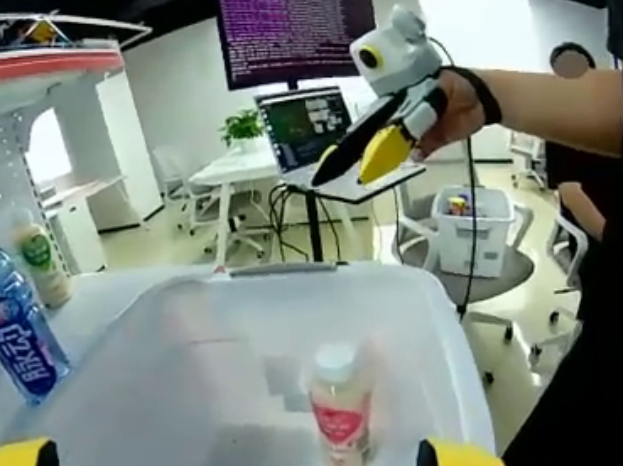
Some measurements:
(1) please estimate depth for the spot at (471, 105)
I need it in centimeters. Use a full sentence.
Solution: Along the camera's viewing axis, the spot at (471, 105) is 33 cm out.
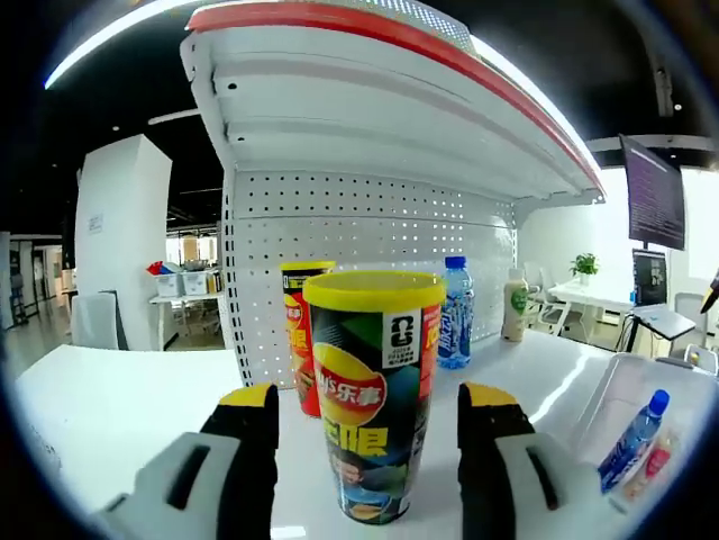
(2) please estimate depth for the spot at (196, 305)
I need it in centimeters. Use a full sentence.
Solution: Along the camera's viewing axis, the spot at (196, 305) is 371 cm out.
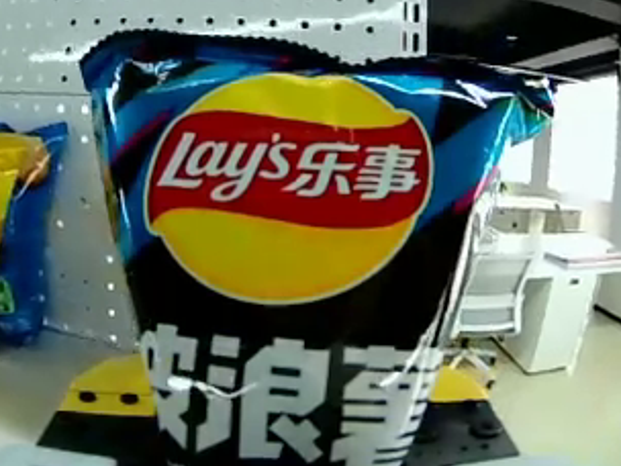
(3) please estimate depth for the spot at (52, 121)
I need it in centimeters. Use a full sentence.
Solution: Along the camera's viewing axis, the spot at (52, 121) is 31 cm out.
